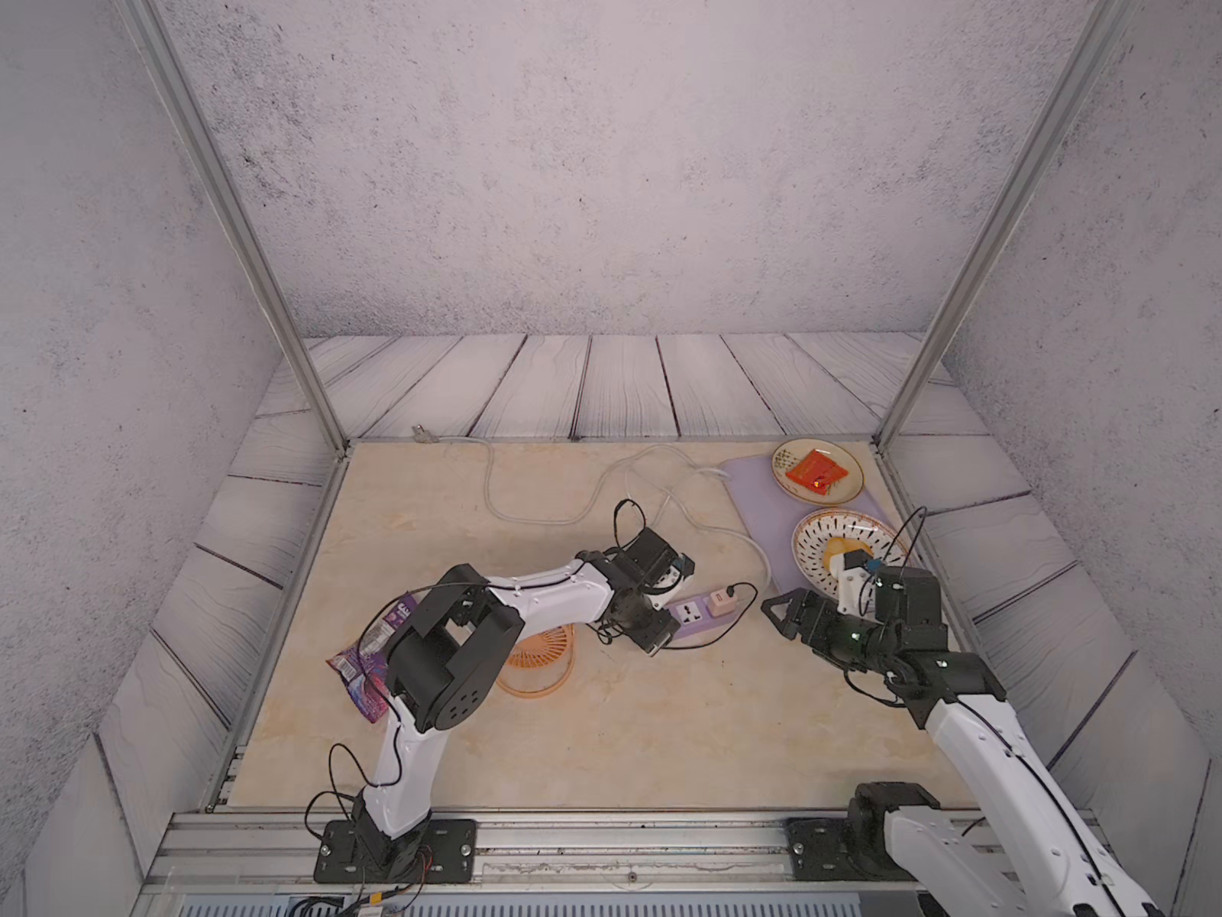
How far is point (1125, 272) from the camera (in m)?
0.72
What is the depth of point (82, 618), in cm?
62.9
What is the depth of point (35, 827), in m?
0.58
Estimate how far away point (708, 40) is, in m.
0.74
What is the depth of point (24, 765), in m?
0.56
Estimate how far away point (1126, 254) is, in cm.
71.3
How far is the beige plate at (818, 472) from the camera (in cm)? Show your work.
Physical size ≈ 18.0 cm
Edge pixels: (770, 464), (865, 480)
Apparent size = √((865 - 770)² + (480 - 464)²) = 96 px
Focal length ≈ 580 px
Depth = focal length × physical size / apparent size = 580 × 18.0 / 96 = 108.8 cm
